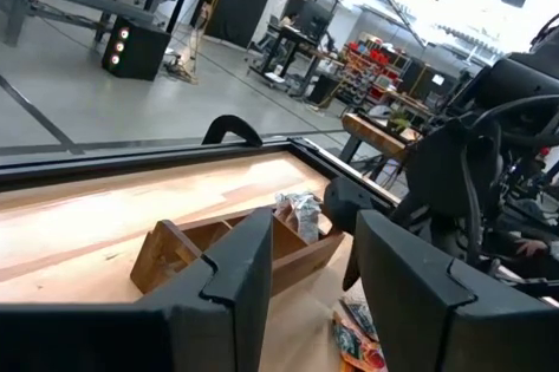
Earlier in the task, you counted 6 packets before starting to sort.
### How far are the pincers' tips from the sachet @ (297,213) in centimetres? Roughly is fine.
33 cm

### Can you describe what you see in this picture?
My black gripper is above a light wooden work surface with a divided wooden box, a crumpled silvery item and colourful packaging, with another robot arm to the right and a workshop behind.

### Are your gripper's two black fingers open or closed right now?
Open

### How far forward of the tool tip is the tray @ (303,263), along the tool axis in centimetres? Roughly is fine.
28 cm

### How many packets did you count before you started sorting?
I counted 6 packets before I started sorting.

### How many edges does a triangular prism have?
Nine edges

